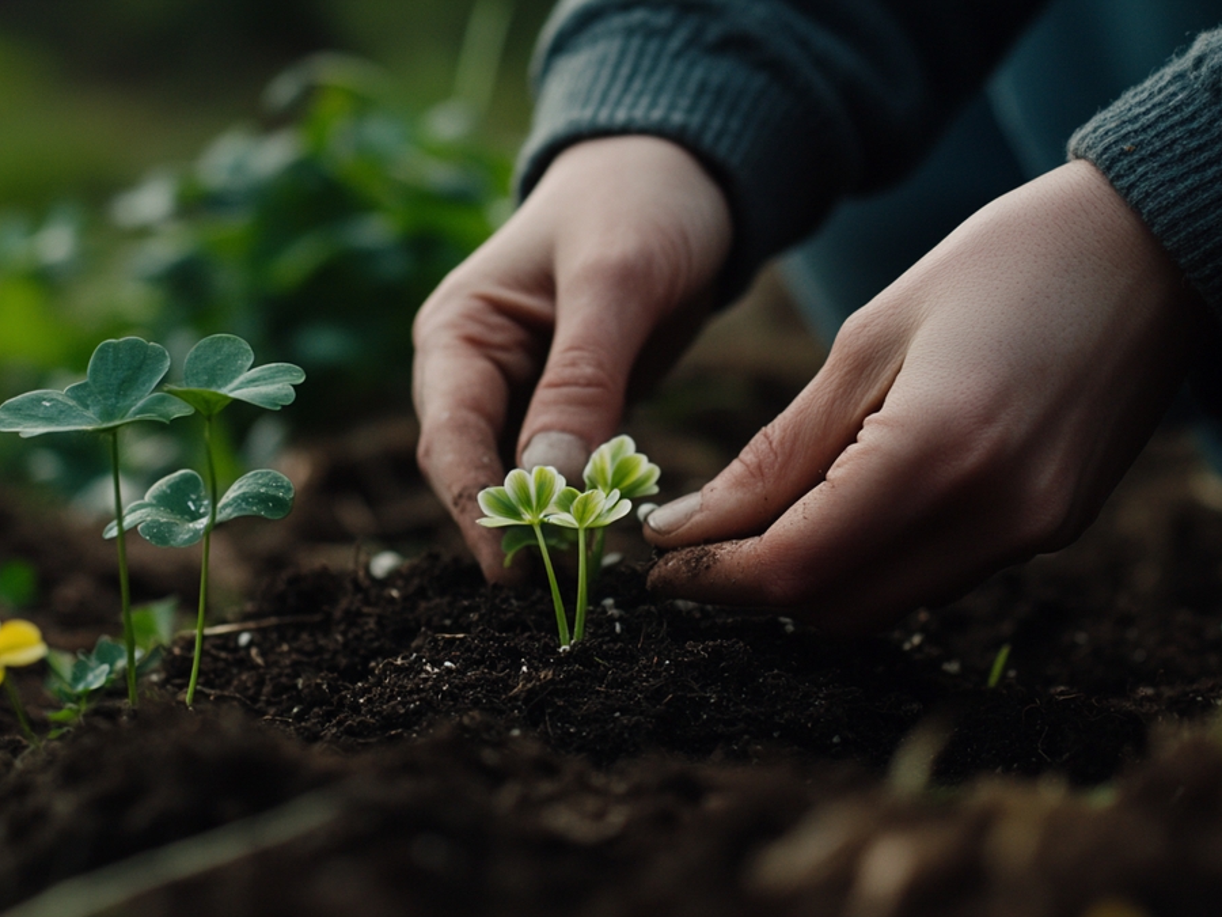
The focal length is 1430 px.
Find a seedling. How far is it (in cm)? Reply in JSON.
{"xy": [188, 492], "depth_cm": 36.8}
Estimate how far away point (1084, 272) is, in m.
0.356
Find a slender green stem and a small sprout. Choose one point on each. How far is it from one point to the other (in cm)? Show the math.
Slender green stem: pixel (205, 559), depth ≈ 36.0 cm
Small sprout: pixel (106, 416), depth ≈ 34.8 cm
Gap across the image ≈ 4.1 cm
Depth gap = 36.0 - 34.8 = 1.2 cm
Distance = sqrt(gap across the image^2 + depth gap^2) = sqrt(4.1^2 + 1.2^2) = 4.3 cm
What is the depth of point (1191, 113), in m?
0.366
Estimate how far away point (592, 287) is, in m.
0.432
